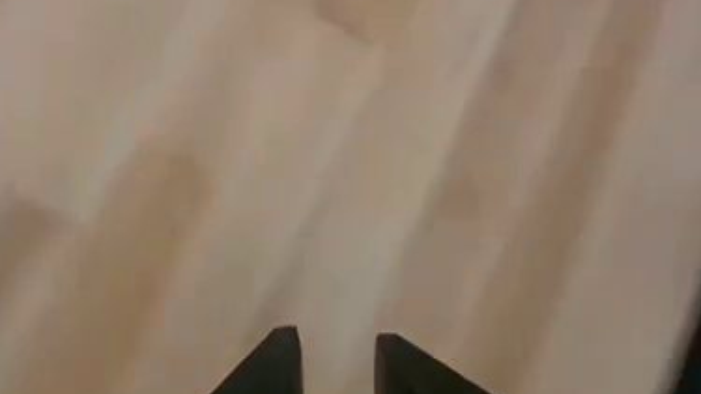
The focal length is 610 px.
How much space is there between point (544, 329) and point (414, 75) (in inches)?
5.32

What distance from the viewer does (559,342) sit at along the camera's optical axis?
0.941 ft

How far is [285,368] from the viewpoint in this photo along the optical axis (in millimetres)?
85

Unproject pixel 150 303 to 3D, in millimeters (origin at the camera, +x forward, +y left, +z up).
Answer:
(265, 91, -48)

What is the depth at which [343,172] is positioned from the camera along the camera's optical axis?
289 mm

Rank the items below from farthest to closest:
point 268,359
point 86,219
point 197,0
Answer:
point 197,0 → point 86,219 → point 268,359

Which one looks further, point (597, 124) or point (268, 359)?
point (597, 124)

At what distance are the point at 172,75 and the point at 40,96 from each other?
0.06 m

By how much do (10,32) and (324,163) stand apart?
16.3cm

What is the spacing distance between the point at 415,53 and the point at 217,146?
0.11 m

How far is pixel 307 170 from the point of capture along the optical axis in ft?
0.94

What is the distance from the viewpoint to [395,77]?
30.1 cm

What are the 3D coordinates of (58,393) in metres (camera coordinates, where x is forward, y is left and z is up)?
(0.252, 0.131, -0.088)

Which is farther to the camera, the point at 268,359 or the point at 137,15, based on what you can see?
the point at 137,15

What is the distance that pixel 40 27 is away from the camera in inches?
11.12

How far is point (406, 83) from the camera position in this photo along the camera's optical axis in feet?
0.99

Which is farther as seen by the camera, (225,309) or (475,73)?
(475,73)

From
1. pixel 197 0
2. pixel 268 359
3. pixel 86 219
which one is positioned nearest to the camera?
pixel 268 359

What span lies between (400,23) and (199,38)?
98 mm

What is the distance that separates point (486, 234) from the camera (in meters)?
0.29

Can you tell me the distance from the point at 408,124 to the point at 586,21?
105mm

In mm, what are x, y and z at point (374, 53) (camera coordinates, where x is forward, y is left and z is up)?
(302, -11, 69)

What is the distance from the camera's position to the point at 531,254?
11.54 inches
